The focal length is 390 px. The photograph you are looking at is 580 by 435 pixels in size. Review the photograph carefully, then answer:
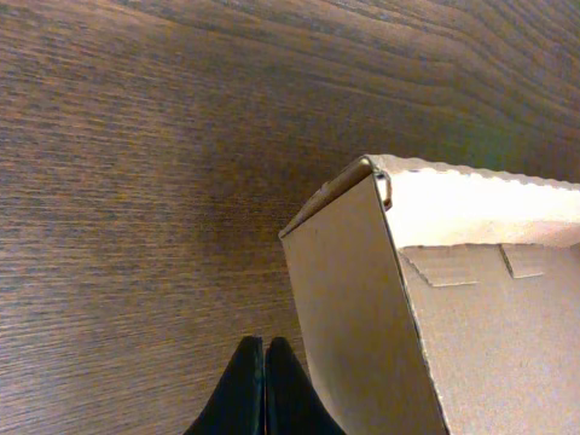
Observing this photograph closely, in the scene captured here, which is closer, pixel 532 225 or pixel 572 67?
pixel 532 225

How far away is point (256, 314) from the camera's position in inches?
5.25

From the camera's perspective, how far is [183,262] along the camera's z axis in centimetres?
11.4

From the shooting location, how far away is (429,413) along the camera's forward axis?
72 mm

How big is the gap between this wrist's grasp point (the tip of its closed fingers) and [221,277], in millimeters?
35

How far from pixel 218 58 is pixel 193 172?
3.1 cm

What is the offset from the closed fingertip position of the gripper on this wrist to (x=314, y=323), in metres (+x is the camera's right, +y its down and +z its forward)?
(0.011, -0.006, 0.008)

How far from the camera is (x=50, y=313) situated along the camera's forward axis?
0.10m

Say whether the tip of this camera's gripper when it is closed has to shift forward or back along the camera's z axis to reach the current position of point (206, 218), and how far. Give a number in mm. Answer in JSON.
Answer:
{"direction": "forward", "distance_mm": 18}

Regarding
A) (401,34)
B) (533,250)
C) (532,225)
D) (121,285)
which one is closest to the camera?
(121,285)

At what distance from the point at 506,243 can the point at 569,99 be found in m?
0.09

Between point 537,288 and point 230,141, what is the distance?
0.14 metres

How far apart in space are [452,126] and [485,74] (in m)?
0.03

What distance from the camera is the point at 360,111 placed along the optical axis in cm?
13.2

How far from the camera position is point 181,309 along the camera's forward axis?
11.8 centimetres

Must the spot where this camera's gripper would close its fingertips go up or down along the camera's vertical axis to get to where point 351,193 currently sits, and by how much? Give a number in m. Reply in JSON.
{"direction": "up", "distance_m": 0.039}

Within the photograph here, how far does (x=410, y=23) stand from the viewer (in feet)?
0.43

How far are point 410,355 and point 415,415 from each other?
0.43 inches

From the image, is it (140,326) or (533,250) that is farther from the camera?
(533,250)

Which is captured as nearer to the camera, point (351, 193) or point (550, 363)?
point (351, 193)

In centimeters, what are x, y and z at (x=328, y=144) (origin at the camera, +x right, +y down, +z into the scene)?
(1.2, -2.4, 12.8)

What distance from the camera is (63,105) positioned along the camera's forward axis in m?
0.09

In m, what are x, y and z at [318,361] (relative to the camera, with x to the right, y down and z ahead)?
(0.007, 0.038, 0.103)

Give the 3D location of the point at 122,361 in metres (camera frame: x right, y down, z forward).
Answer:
(-0.049, 0.042, 0.112)

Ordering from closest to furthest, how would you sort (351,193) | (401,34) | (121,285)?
1. (351,193)
2. (121,285)
3. (401,34)

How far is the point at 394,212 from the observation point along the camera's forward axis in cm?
10.5

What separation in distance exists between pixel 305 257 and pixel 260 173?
0.03m
